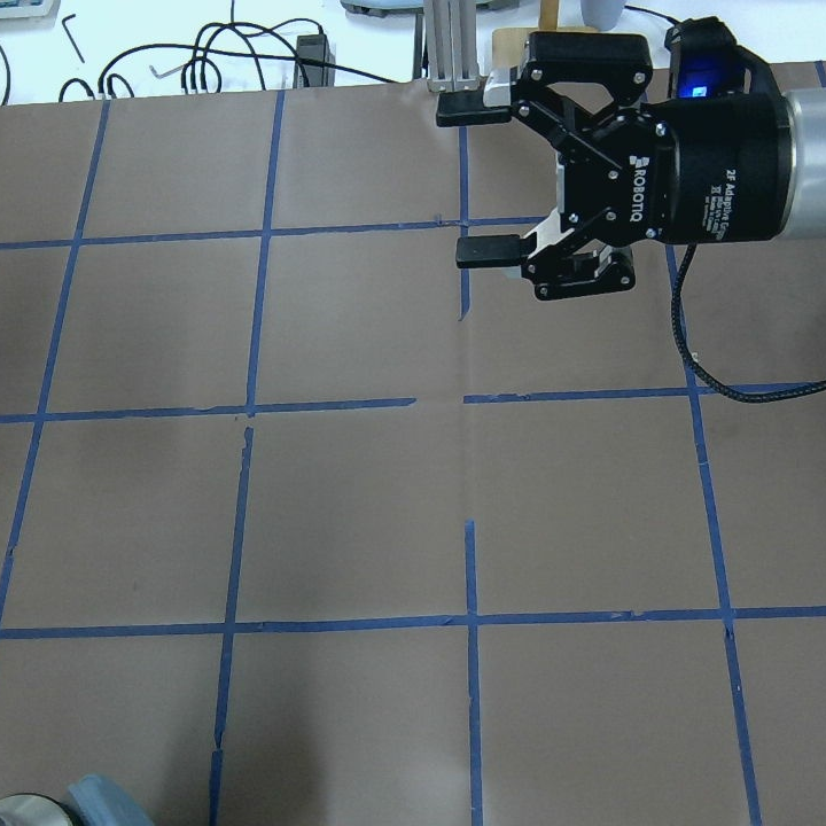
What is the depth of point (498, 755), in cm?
73.1
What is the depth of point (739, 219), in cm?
40.3
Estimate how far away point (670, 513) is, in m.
0.820
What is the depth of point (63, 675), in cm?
78.3
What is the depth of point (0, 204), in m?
1.038
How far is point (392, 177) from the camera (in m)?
1.020
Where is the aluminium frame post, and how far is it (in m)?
(451, 25), 0.973 m
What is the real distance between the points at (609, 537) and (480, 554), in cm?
13.2
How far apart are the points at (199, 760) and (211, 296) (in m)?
0.511
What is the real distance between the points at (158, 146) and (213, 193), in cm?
11.4
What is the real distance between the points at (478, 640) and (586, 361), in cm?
32.9
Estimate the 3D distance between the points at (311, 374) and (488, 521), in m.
0.262
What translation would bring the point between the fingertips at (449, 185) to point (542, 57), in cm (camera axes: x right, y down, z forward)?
4.3, -3.9, -7.0
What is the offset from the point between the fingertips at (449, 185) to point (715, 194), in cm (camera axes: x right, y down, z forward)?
13.1, 1.7, -4.5
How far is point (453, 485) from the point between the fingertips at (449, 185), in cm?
45.2
